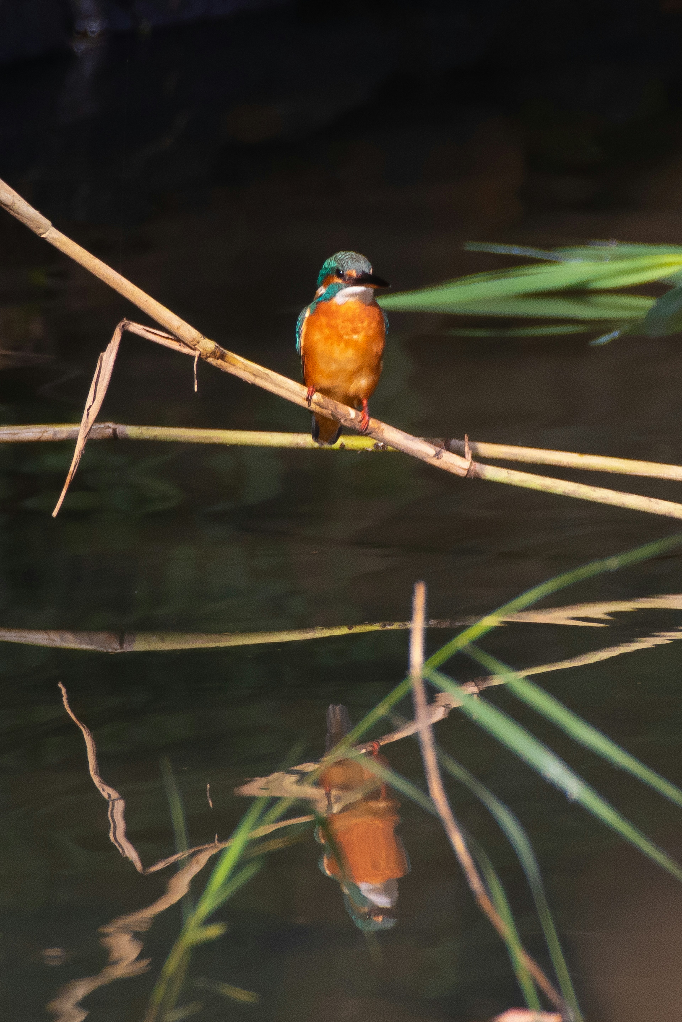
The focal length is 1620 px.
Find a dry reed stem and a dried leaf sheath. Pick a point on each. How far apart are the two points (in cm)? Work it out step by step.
Dry reed stem: at (444, 799), depth ≈ 106.1 cm
Dried leaf sheath: at (93, 406), depth ≈ 136.2 cm
Offset across the image ≈ 39.0 cm
Depth offset = 136.2 - 106.1 = 30.1 cm
Total distance = sqrt(offset across the image^2 + depth offset^2) = sqrt(39.0^2 + 30.1^2) = 49.3 cm
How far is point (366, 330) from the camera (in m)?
1.682
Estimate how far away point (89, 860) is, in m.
1.329
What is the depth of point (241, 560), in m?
2.018
